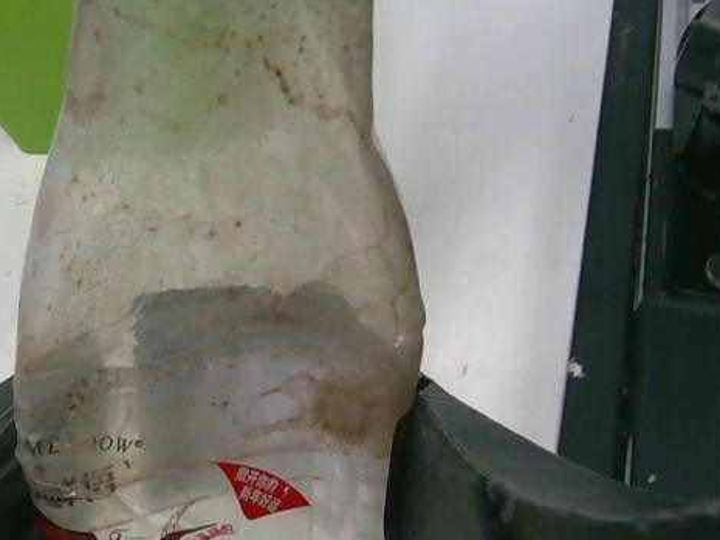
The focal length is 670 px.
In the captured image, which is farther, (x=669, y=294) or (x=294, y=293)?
(x=669, y=294)

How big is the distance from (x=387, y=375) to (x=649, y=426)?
1.102 feet

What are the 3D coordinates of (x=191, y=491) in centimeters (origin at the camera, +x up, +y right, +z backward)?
(-3.1, -2.3, -8.9)

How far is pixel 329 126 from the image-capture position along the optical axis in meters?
0.09

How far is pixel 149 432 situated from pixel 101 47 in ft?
0.16

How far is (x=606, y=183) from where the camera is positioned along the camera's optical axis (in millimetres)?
497

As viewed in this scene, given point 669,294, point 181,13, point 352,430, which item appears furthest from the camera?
point 669,294

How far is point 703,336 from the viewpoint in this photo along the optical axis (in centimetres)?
41.8

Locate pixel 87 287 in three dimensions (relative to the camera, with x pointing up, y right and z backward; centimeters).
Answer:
(-0.2, -3.5, -8.1)

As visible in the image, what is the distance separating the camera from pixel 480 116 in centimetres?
55.0

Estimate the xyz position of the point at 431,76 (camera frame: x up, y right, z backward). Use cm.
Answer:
(16.4, 5.8, -58.6)

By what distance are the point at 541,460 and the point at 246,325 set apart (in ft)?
0.14

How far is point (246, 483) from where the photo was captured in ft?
0.30

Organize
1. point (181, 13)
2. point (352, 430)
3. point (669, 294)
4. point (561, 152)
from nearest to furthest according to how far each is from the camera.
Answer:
point (181, 13) → point (352, 430) → point (669, 294) → point (561, 152)

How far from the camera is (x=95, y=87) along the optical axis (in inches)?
3.12

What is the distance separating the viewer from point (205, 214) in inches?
3.29

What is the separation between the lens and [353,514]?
0.10m

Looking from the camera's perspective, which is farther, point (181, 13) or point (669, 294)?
point (669, 294)

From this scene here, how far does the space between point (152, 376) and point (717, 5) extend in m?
0.39

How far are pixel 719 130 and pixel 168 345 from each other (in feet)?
1.38

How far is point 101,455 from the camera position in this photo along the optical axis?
85 millimetres

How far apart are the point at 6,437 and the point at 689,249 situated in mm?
443
